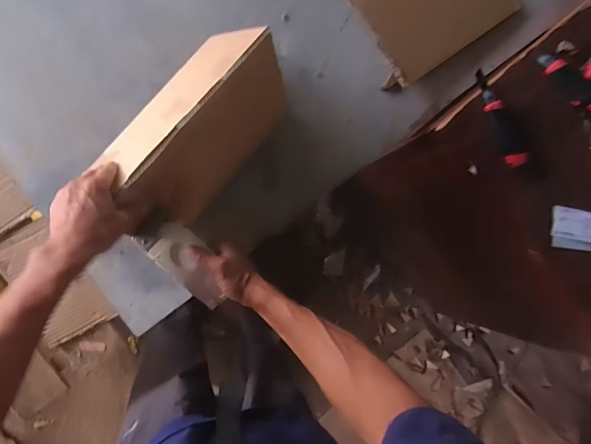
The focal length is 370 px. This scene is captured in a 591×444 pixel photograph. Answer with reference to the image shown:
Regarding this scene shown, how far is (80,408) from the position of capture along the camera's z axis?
4.143 feet

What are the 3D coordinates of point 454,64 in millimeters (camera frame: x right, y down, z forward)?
(321, -322, 791)

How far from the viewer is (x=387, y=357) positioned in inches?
60.00

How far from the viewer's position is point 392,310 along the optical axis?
1534mm

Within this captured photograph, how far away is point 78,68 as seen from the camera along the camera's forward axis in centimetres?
59.6

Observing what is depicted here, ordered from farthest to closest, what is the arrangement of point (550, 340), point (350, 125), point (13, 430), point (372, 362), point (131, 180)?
point (13, 430) → point (550, 340) → point (350, 125) → point (131, 180) → point (372, 362)

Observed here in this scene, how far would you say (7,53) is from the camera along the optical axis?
0.56 m

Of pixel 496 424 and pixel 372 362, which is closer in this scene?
pixel 372 362

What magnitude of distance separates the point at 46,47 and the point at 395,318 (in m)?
1.43

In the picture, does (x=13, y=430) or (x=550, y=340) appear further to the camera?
(x=13, y=430)

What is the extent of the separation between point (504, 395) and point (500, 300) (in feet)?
2.56

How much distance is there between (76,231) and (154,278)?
0.779 ft

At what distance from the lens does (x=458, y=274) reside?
1.21 m

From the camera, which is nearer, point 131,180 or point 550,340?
point 131,180

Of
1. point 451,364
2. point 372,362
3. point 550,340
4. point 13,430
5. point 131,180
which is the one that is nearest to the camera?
point 372,362

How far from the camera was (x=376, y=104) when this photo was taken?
729mm

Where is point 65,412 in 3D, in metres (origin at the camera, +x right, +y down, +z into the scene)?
(-0.825, 0.683, 1.251)

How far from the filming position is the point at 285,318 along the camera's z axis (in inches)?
18.68

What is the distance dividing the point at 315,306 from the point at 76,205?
47.38 inches

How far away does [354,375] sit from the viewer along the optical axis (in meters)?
0.41

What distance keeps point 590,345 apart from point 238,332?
96.5cm

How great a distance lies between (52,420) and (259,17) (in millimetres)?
1457

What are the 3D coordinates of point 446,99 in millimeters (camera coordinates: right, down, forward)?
(306, -250, 788)
